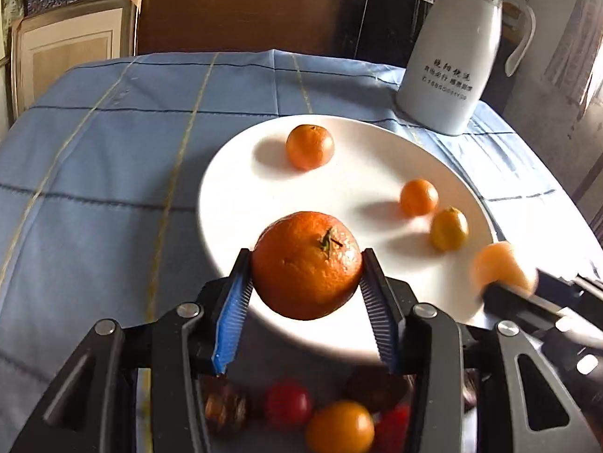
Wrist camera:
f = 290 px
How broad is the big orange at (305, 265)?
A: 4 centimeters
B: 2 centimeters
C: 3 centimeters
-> A: 4 centimeters
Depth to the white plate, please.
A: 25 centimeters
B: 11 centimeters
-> A: 25 centimeters
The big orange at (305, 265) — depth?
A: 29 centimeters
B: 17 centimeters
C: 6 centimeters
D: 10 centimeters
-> D: 10 centimeters
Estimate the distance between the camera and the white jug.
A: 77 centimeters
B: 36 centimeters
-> B: 36 centimeters
